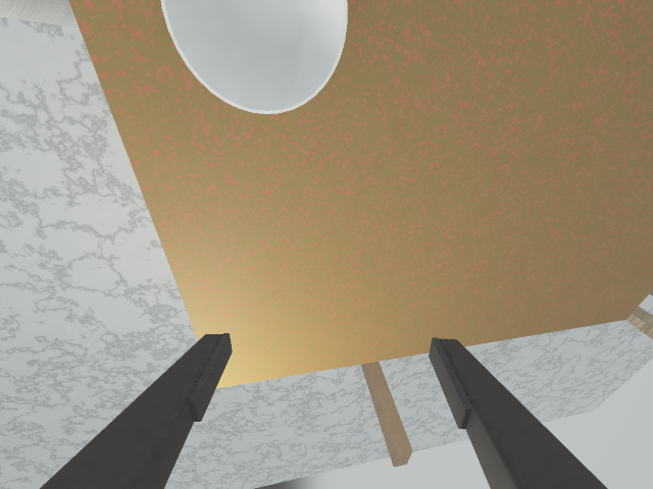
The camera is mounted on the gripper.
Q: How far does the camera sit from pixel (391, 233) in centimetres?
A: 46.7 cm
Q: What distance separates pixel (9, 66) from the camera in centimetres?
A: 95.6 cm
Q: From where the camera stands, is pixel (413, 365) or the bowl at (259, 48) closer?
A: The bowl at (259, 48)
Q: So is pixel (241, 356) further from the camera than 100 cm, would you say? Write 1 for yes and 0 for no.
A: 0
Q: Quick one: pixel (467, 125) nearer the lens than pixel (215, 41)? Write 1 for yes and 0 for no.
A: 0
Q: the depth at pixel (105, 272) in centimetres?
A: 145.4 cm
Q: Please give distance of the bowl at (259, 48) from pixel (215, 41). (Unit: centimetres)
A: 4.3 cm
